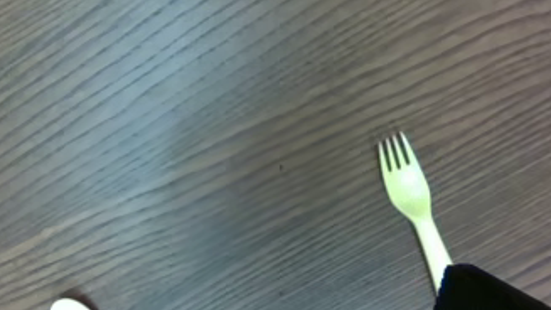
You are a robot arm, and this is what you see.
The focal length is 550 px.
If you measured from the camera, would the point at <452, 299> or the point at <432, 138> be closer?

the point at <452, 299>

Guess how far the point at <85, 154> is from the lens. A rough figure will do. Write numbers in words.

thirty-six centimetres

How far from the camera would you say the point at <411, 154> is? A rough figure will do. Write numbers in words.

thirty-eight centimetres

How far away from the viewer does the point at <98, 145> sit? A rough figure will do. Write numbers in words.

thirty-six centimetres

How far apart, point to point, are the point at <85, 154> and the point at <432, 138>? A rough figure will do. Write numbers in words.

twenty-three centimetres

